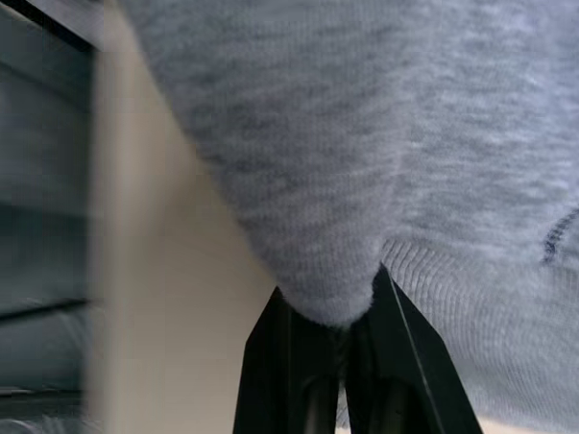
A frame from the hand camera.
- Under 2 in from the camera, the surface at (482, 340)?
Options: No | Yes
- No
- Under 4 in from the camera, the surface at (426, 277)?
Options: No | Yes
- Yes
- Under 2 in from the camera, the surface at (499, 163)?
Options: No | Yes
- No
